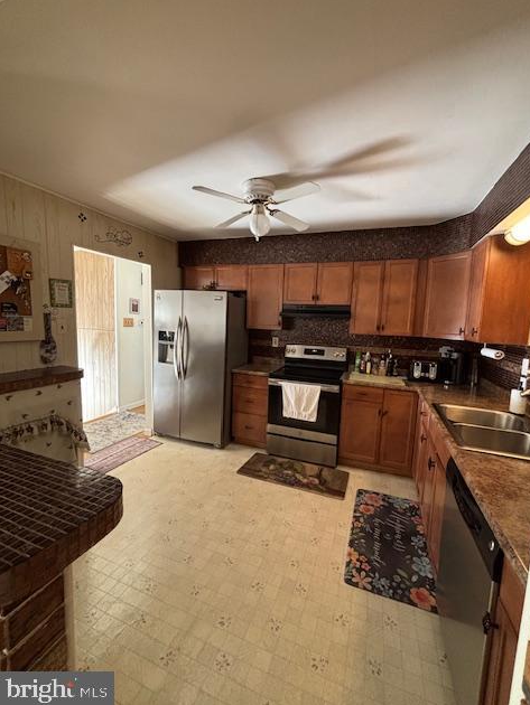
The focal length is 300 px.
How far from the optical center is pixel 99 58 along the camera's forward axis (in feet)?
3.75

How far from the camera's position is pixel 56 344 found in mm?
2575

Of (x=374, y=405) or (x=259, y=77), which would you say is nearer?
(x=259, y=77)

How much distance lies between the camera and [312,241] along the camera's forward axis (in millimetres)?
3387

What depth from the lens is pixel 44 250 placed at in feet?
7.96

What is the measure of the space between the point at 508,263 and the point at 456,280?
65cm

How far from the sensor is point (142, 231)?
11.0ft

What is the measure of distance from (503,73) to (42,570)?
2073 mm

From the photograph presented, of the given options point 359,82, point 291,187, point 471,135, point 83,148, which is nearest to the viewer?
point 359,82

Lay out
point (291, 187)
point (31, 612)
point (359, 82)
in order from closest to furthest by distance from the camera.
point (31, 612)
point (359, 82)
point (291, 187)

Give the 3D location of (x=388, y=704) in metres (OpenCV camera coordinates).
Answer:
(0.49, 1.39, 1.19)

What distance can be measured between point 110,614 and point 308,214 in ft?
10.1

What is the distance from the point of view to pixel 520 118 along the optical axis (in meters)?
1.34

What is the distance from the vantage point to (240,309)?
352cm

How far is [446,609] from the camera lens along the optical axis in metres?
1.34

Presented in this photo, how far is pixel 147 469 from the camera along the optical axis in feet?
9.53

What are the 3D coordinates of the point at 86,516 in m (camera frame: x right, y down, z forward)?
(-0.44, 0.41, 0.75)

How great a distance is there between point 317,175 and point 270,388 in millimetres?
2009

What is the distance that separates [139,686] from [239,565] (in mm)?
702

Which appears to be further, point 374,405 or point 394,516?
point 374,405

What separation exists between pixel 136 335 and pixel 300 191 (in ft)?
12.4

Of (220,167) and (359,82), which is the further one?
(220,167)

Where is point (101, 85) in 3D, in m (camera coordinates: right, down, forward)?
(-0.69, -1.13, 1.27)
